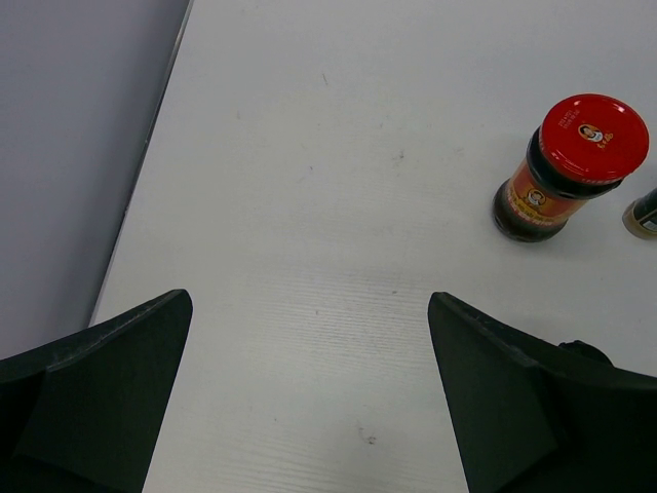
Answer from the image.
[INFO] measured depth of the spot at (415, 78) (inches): 17.6
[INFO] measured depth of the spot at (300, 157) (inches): 17.0
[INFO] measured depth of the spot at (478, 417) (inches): 4.0
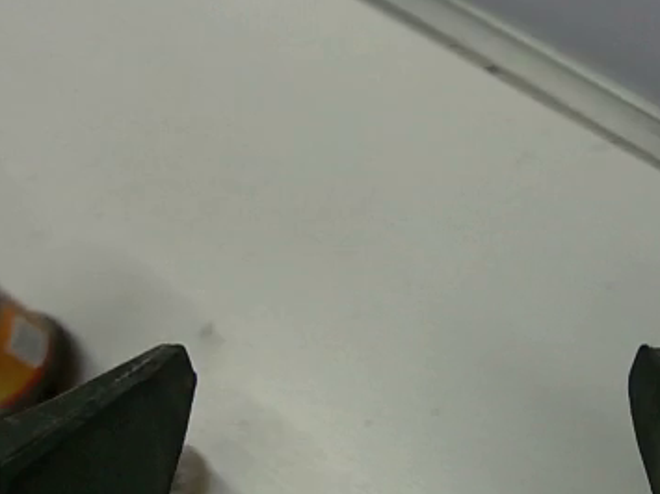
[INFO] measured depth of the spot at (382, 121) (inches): 19.4
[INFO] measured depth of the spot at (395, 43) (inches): 20.5
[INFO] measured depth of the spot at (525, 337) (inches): 16.6
